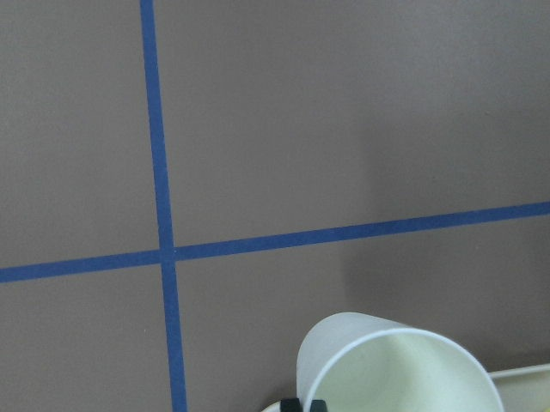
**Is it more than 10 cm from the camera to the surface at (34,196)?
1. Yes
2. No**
1

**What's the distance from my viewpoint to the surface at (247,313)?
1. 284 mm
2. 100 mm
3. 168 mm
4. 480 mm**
1

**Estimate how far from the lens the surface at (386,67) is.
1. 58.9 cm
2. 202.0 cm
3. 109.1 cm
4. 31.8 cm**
4

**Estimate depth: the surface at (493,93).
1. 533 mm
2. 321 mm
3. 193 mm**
2

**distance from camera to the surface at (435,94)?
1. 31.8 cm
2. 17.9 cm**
1

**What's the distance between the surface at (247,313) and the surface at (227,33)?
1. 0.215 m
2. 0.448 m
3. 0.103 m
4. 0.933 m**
1

